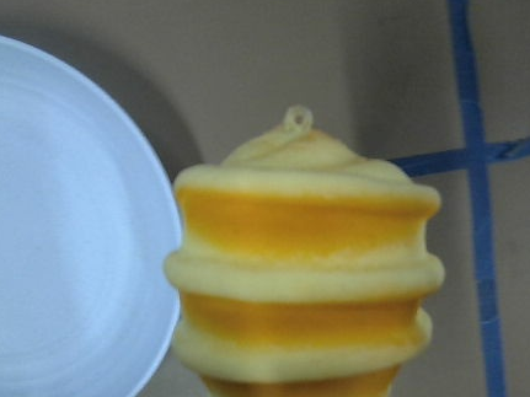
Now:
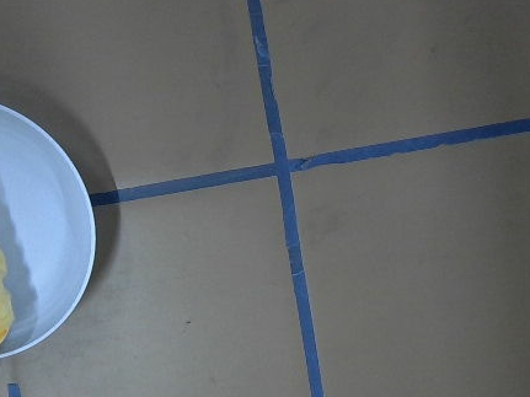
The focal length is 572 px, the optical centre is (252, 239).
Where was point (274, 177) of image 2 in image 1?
[463, 171]
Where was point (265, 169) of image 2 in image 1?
[448, 157]
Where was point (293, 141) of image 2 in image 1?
[495, 115]
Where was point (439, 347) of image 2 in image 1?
out of view
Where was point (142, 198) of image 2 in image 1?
hidden
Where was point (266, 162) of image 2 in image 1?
[451, 148]
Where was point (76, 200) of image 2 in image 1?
[149, 208]
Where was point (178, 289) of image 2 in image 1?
hidden
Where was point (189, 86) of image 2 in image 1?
[335, 23]
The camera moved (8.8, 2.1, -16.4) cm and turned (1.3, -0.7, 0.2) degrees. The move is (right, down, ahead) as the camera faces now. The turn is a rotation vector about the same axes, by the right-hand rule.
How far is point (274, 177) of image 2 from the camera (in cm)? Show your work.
Same point in image 1: (463, 171)
Lens distortion: small
With the camera's turn undone = (463, 171) rotated by (-1.3, 0.7, -0.2) degrees = (470, 183)
Parallax in x = 470 - 274 = 196 px
Pixels from centre = 470 - 252 = 218 px
Depth = (focal length · move right - pixels from centre · move ahead) / parallax = (572 · 8.8 - 218 · (-16.4)) / 196 = (5033.6 - (-3575.2)) / 196 = 8608.8 / 196 = 43.9 cm
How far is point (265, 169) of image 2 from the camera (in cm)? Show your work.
Same point in image 1: (448, 157)
Lens distortion: small
With the camera's turn undone = (448, 157) rotated by (-1.3, 0.7, -0.2) degrees = (455, 169)
Parallax in x = 455 - 265 = 190 px
Pixels from centre = 455 - 252 = 203 px
Depth = (focal length · move right - pixels from centre · move ahead) / parallax = (572 · 8.8 - 203 · (-16.4)) / 190 = (5033.6 - (-3329.2)) / 190 = 8362.8 / 190 = 44.0 cm
